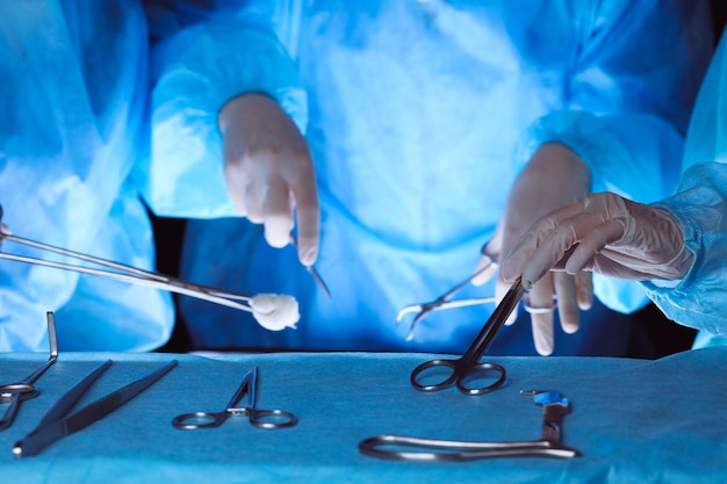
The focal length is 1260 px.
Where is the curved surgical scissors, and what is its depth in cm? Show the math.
Pixel: (231, 410)
Endpoints: (172, 420), (296, 417)
Apparent size = √((296 - 172)² + (420 - 417)²) = 124 px
Real size ≈ 7.4 cm
Depth = focal length · real size / apparent size = 1260 · 7.4 / 124 = 75.2 cm
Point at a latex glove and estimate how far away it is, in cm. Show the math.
Pixel: (519, 212)
Endpoints: (542, 145), (545, 354)
Apparent size = √((545 - 542)² + (354 - 145)²) = 209 px
Real size ≈ 19.8 cm
Depth = focal length · real size / apparent size = 1260 · 19.8 / 209 = 119.4 cm
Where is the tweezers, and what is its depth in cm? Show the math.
Pixel: (85, 413)
Endpoints: (13, 449), (175, 360)
Apparent size = √((175 - 13)² + (449 - 360)²) = 185 px
Real size ≈ 10.7 cm
Depth = focal length · real size / apparent size = 1260 · 10.7 / 185 = 72.9 cm
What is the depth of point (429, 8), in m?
1.310
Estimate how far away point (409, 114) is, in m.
1.345
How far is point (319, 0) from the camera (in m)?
1.360
